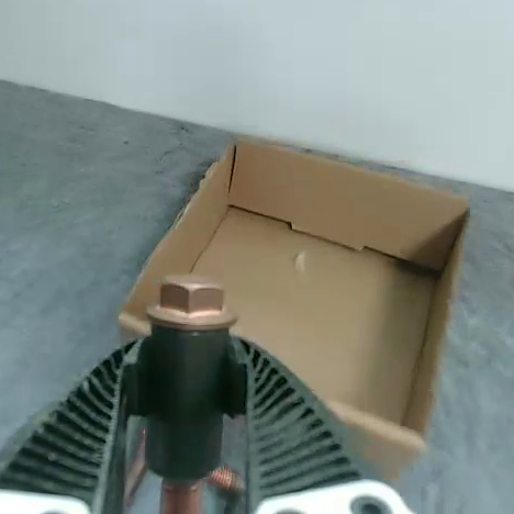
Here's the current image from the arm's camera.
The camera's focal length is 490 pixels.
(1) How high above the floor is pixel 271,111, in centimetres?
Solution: approximately 2.5 cm
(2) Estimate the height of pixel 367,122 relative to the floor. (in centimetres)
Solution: approximately 3.2 cm
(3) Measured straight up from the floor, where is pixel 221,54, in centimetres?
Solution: approximately 6.7 cm
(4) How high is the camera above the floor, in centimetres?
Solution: approximately 26.7 cm
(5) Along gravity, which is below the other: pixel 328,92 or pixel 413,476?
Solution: pixel 413,476
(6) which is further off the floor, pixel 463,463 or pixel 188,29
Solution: pixel 188,29
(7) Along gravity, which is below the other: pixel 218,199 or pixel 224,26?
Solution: pixel 218,199
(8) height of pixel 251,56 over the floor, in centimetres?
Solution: approximately 6.9 cm
